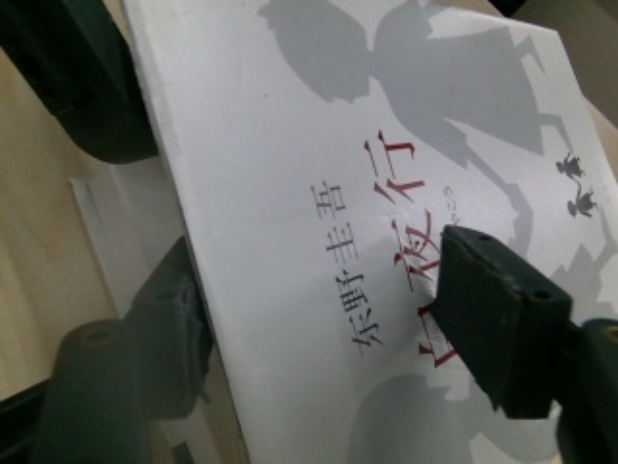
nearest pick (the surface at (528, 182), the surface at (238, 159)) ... The surface at (238, 159).
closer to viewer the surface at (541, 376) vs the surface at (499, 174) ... The surface at (541, 376).
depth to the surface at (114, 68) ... 78 mm.
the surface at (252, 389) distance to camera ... 76 mm.
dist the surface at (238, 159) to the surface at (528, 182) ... 105 mm.
